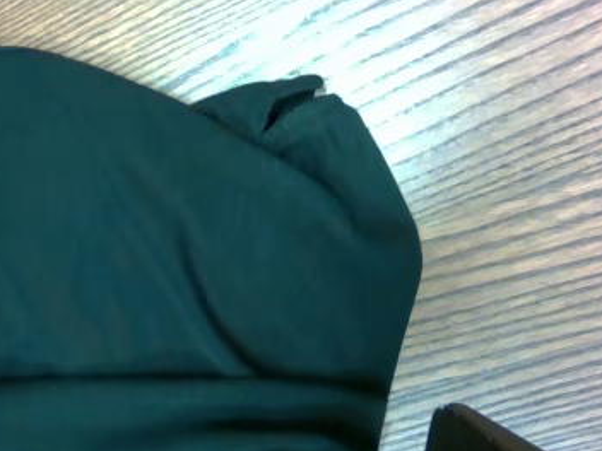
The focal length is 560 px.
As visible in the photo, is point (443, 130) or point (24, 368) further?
point (24, 368)

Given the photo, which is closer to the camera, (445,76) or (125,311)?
(445,76)

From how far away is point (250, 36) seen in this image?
277 millimetres

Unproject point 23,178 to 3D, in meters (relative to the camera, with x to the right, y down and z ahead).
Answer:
(-0.157, -0.027, 0.292)

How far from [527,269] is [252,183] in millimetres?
132

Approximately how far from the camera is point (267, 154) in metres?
0.277

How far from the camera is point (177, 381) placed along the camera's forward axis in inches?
11.37

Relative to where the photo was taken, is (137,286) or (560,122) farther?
(137,286)

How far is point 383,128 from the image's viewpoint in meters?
0.274

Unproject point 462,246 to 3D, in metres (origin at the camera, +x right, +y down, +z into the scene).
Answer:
(0.073, 0.010, 0.274)

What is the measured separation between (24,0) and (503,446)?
315 millimetres

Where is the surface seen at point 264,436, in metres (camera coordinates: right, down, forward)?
(-0.019, 0.108, 0.282)

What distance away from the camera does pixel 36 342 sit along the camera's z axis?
29.8cm

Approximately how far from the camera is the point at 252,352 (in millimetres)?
285

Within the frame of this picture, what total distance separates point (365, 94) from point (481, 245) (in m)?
0.088

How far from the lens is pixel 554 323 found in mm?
273

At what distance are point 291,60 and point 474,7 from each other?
0.084 metres

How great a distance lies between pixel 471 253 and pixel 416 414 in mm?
82

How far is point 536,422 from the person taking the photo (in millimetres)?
276

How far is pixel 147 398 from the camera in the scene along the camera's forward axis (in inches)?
11.43

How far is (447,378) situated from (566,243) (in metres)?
0.081
